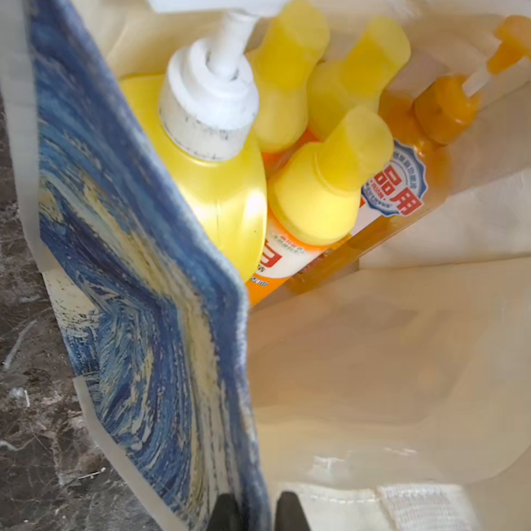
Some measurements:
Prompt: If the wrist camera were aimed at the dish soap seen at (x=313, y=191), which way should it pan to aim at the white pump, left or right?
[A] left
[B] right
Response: A

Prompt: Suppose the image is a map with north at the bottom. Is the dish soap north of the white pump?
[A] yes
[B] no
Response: A

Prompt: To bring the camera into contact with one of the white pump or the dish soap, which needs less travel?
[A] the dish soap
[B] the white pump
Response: B

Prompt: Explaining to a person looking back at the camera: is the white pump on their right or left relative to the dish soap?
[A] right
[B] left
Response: A

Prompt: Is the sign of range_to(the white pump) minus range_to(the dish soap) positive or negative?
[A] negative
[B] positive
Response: A

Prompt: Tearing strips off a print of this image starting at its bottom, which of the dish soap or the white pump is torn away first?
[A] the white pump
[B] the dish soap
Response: B

